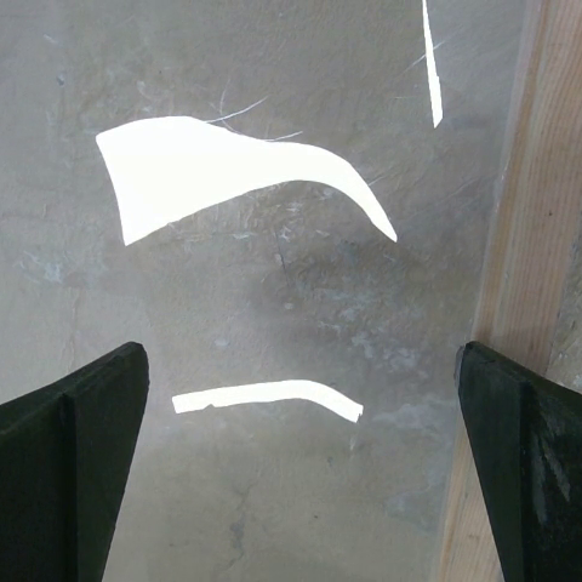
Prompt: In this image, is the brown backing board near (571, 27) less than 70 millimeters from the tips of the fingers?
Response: no

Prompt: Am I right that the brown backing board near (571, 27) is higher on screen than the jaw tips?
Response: yes

